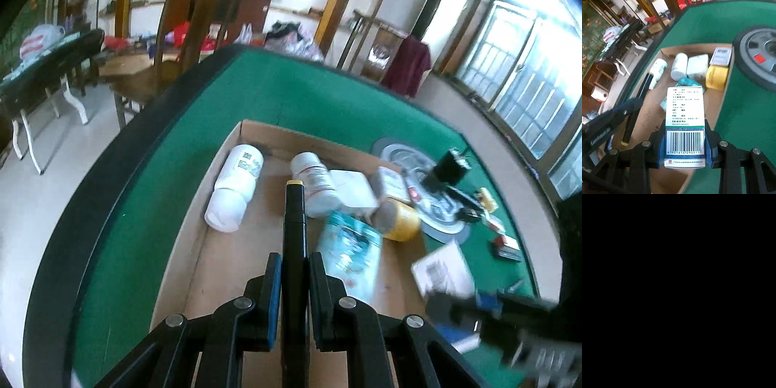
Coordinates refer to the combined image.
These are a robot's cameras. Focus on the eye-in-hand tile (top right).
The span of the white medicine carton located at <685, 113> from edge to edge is 3.3 cm.
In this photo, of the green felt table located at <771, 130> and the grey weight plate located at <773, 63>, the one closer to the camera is the green felt table.
